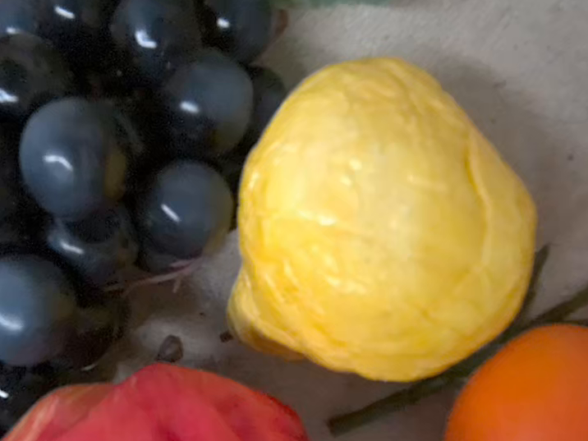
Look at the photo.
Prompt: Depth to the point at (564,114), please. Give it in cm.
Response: Somewhere near 14.6 cm.

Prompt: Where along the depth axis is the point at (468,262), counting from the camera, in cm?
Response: Depth: 9.2 cm.

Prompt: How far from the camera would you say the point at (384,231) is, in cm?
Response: The depth is 9.1 cm.

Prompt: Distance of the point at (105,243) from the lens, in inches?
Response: The camera is 3.8 in from the point at (105,243).

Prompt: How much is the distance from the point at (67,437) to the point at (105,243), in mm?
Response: About 33 mm, straight-line.

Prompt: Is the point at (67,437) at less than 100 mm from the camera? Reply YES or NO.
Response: YES.

